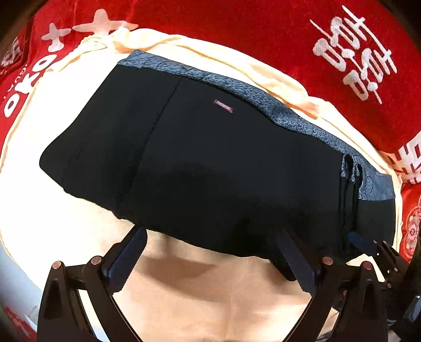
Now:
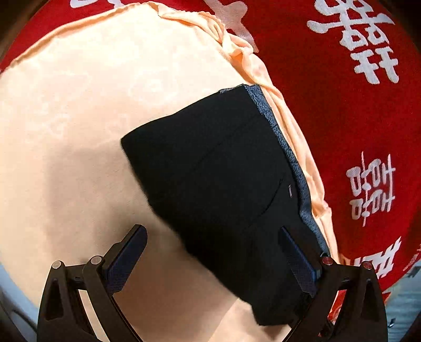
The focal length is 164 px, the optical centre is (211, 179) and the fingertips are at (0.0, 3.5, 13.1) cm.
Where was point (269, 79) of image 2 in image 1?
[159, 34]
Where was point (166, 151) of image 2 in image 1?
[85, 148]
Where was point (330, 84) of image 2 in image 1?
out of view
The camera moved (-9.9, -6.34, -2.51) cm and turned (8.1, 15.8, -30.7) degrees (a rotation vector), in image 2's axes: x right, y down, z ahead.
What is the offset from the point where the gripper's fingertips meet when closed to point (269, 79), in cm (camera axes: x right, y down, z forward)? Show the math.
Match in image 1: (159, 34)
Lens distortion: noticeable, but triangulation still works here
Corrected for the turn = (159, 34) rotated by (-8.1, -15.8, 30.7) degrees = (191, 47)
Shift in x = 191 − 269 = -78 px
Pixels from centre = 191 − 211 = -20 px
Depth = (focal length × move right − pixels from centre × move ahead) ÷ shift = (164 × (-9.9) − (-20) × (-2.51)) ÷ (-78) = (-1623.6 − 50.2) ÷ (-78) = -1673.8 ÷ (-78) = 21.5 cm
Right of the camera ≈ 9.2 cm
Down from the camera ≈ -16.0 cm
Offset = (right, down, depth) − fingertips = (9.2, -16.0, 21.5) − (0.0, 3.5, 13.1) = (9.2, -19.5, 8.4) cm
Would closing now pinch that exact spot? no
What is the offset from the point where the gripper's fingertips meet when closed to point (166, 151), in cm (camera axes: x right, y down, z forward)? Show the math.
Match in image 1: (85, 148)
Lens distortion: too large to triangulate
Depth ≈ 11.8 cm
Right of the camera ≈ -3.4 cm
Down from the camera ≈ -2.1 cm
Offset = (right, down, depth) − fingertips = (-3.4, -2.1, 11.8) − (0.0, 3.5, 13.1) = (-3.4, -5.6, -1.3) cm
Would closing now pinch that exact spot? no
